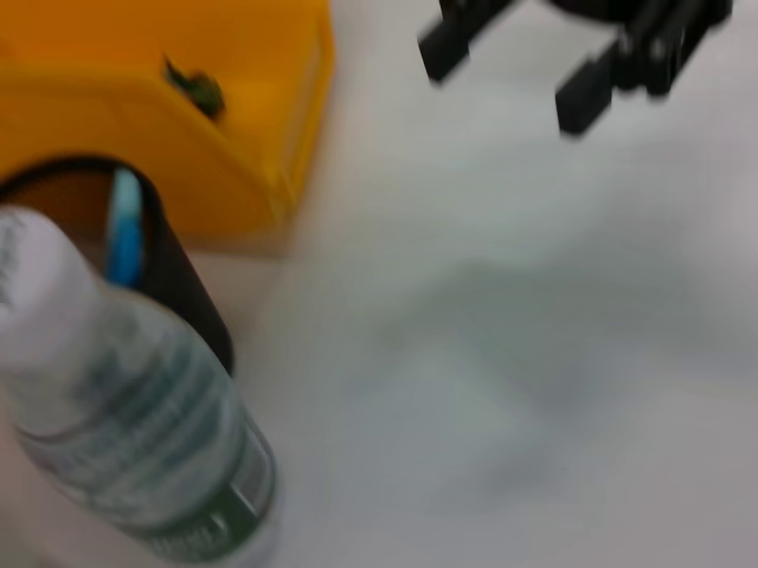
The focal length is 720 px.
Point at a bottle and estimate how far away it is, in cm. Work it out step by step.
Location: (132, 414)
Edge pixels: (51, 479), (175, 313)
Apparent size = √((175 − 51)² + (479 − 313)²) = 207 px
True size ≈ 5.5 cm
Depth = focal length × true size / apparent size = 720 × 5.5 / 207 = 19.1 cm
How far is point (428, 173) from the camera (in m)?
0.376
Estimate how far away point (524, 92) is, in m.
0.399
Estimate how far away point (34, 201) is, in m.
0.292
